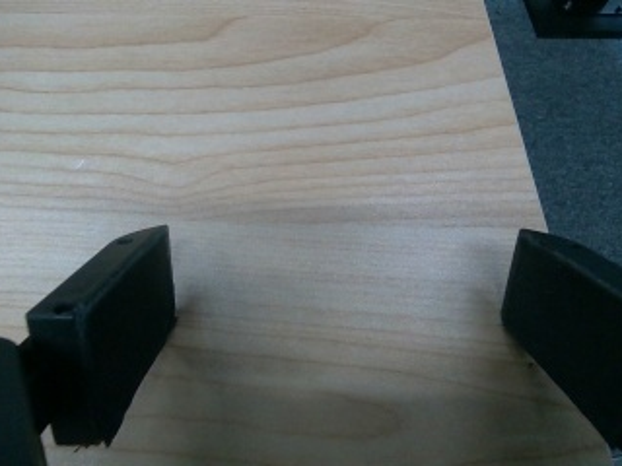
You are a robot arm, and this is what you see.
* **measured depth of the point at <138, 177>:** 11.9 centimetres
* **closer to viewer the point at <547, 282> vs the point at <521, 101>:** The point at <547, 282>
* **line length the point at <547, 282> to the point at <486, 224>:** 3.8 centimetres
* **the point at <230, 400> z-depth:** 9.2 centimetres
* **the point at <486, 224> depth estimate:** 11.4 centimetres
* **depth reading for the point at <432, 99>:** 13.5 centimetres
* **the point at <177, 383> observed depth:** 9.4 centimetres
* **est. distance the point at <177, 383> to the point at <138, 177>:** 5.9 centimetres
